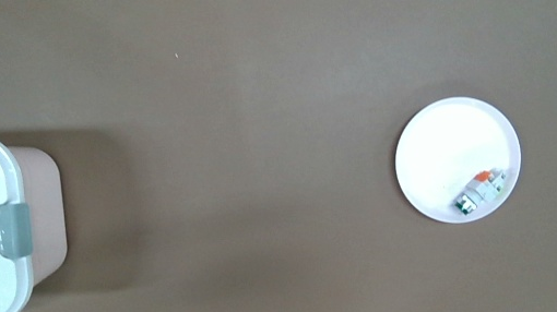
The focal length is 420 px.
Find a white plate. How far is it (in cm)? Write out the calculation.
Location: (460, 136)
Edges: (395, 159), (520, 159)
Size in pixels = 520 - 395 = 125 px
Physical size ≈ 18.5 cm
Depth = focal length * physical size / size in pixels = 420 * 18.5 / 125 = 62.2 cm
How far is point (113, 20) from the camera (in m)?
0.621
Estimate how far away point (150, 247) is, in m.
0.656
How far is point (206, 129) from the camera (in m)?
0.636
